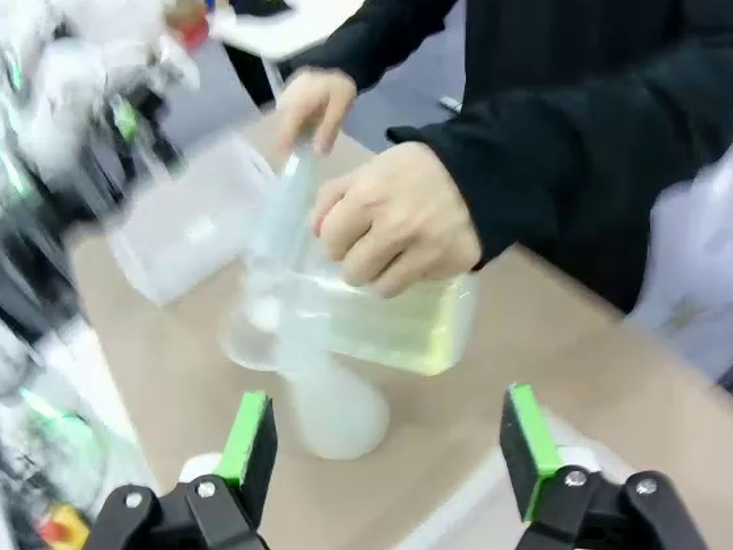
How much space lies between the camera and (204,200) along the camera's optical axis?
864mm

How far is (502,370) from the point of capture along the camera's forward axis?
0.556m

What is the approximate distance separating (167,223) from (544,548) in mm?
877

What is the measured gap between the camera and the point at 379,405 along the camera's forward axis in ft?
1.713

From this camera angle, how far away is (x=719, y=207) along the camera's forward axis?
1557 mm

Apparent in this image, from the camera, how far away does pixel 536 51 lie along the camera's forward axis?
0.519 meters

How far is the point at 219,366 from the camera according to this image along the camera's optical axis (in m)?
0.634

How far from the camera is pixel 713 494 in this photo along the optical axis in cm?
39.0

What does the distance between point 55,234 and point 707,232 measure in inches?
107.54

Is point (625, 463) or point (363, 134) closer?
point (625, 463)

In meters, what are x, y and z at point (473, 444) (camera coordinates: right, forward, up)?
(0.120, 0.503, -0.190)

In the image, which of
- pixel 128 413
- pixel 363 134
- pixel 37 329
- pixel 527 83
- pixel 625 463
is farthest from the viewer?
pixel 363 134

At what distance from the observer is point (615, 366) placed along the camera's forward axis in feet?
1.723

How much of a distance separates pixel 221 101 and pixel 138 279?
2781 mm

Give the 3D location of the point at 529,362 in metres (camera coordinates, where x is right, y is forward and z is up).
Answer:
(0.200, 0.554, -0.107)

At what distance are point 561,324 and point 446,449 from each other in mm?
221

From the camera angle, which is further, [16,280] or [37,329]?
[37,329]

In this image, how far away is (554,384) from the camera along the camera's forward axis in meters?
0.529

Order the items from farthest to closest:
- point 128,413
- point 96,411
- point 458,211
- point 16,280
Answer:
point 16,280
point 96,411
point 128,413
point 458,211

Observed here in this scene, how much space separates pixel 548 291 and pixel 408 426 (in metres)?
0.264

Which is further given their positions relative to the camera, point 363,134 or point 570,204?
point 363,134

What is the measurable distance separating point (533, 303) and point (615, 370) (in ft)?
0.468

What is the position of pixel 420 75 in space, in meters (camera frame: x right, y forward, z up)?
(0.337, 2.804, 1.252)
